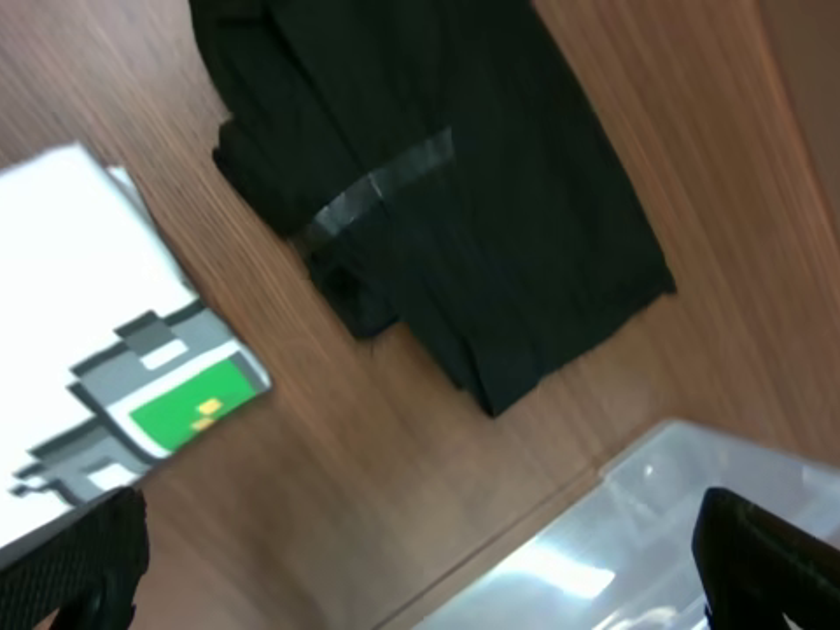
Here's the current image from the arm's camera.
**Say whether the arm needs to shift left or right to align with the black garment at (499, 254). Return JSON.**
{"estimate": "right"}

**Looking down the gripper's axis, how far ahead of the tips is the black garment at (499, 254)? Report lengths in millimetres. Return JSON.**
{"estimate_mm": 200}

